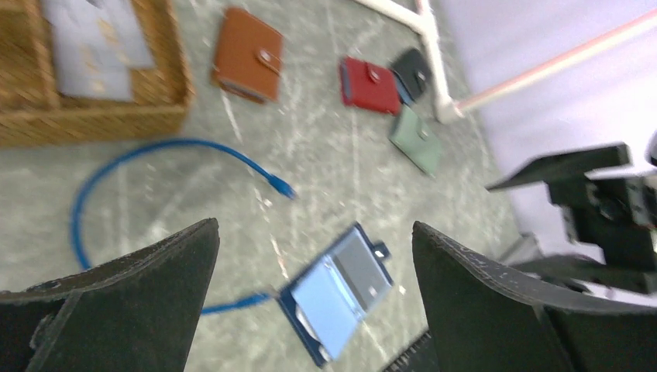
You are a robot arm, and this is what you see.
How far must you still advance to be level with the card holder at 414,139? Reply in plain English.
33.8 cm forward.
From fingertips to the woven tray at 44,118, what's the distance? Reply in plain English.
21.9 cm from the fingertips.
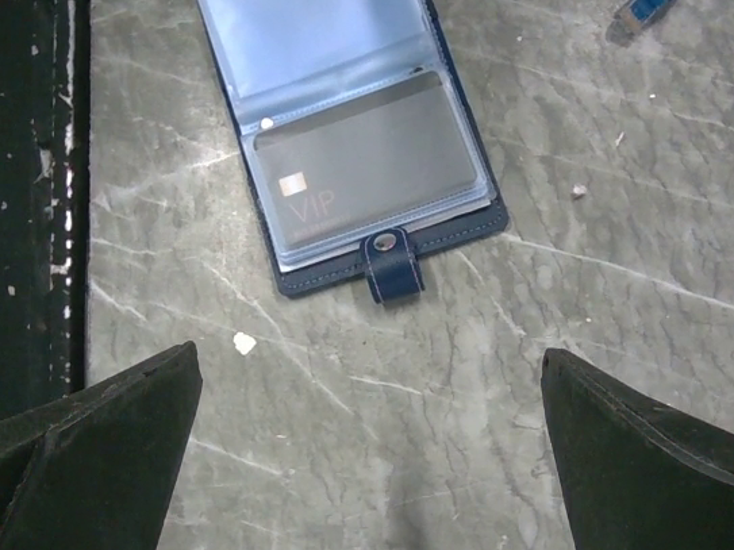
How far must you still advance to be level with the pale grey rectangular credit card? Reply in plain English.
12.2 cm forward.
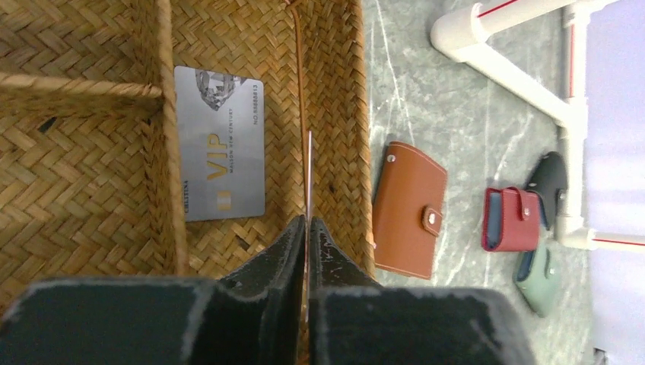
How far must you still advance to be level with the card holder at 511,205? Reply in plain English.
14.3 cm forward.
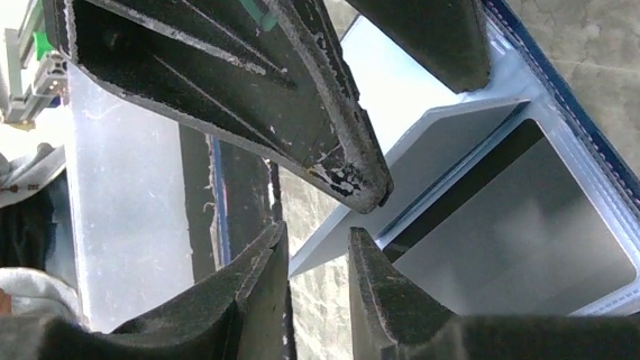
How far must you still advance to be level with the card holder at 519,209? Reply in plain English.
1.1 cm forward.
